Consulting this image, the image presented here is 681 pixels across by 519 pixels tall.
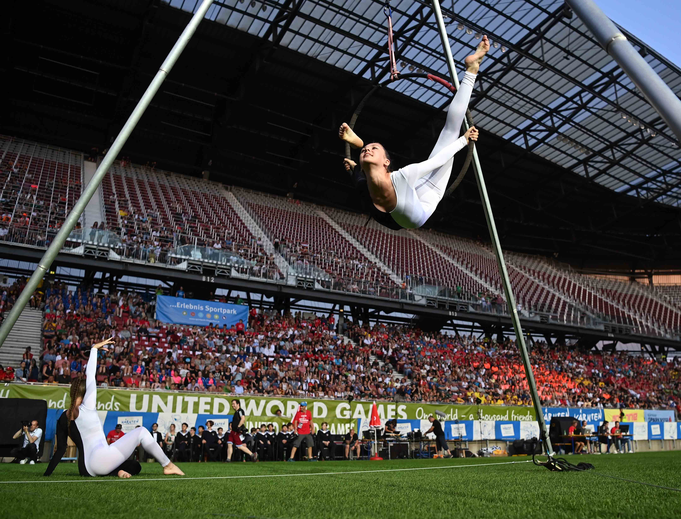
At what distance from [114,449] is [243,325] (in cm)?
1551

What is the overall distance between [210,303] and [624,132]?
79.9ft

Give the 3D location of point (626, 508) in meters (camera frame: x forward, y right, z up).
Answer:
(3.13, 1.70, -1.48)

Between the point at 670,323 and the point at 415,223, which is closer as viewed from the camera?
the point at 415,223

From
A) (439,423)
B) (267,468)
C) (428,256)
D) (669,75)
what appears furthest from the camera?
(428,256)

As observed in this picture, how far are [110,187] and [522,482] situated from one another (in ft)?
78.7

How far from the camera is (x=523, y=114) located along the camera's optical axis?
2777cm

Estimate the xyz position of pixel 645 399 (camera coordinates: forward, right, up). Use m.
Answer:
(28.02, 16.24, -7.47)

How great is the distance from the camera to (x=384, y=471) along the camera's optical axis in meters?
7.78

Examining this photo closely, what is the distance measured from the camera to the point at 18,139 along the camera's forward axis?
26.2 meters

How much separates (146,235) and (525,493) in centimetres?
1936

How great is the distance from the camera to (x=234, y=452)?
44.4 feet

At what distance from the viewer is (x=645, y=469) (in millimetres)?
7188

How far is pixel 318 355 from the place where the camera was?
69.4 ft

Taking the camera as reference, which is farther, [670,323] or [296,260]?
[670,323]

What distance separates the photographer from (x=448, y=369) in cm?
2412

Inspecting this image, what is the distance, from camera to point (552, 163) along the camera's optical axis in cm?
3192

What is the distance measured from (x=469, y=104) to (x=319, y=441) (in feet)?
64.8

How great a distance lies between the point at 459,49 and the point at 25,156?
817 inches

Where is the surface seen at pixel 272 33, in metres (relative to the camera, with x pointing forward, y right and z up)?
(22.41, -2.89, 9.63)

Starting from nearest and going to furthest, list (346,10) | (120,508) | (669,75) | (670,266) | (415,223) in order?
(120,508), (415,223), (346,10), (669,75), (670,266)

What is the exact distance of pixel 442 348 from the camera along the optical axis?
25984 millimetres

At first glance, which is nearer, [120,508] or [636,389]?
[120,508]
